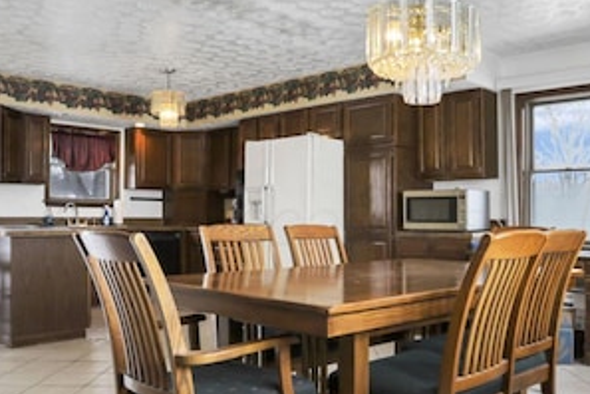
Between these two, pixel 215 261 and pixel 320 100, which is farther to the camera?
pixel 320 100

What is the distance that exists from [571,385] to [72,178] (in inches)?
246

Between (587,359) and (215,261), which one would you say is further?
(587,359)

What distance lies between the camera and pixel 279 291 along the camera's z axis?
2.03m

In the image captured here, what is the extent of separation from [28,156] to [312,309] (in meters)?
5.84

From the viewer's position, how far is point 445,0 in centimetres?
262

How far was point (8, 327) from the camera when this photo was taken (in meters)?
4.70

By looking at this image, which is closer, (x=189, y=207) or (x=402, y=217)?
(x=402, y=217)

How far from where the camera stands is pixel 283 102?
6419mm

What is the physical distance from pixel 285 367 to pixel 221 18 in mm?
3214

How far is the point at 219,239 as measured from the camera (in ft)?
10.1

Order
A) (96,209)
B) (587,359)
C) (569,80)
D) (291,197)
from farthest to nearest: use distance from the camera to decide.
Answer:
1. (96,209)
2. (291,197)
3. (569,80)
4. (587,359)

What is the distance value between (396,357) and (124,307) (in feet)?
3.36

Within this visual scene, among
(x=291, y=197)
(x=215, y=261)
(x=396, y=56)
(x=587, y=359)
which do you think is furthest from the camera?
(x=291, y=197)

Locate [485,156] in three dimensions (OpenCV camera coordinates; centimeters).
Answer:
(166, -35, 489)

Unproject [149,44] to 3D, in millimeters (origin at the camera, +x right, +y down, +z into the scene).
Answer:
(-1194, -1269, 5152)

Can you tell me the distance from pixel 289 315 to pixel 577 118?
3.88 metres

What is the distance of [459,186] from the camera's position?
5.28m

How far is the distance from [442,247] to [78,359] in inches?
114

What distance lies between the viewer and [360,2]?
3.96m

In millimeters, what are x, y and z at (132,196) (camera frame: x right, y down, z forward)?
(-2086, 10, 7898)

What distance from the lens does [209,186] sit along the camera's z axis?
7.80m

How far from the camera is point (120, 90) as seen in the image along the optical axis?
7.10 meters
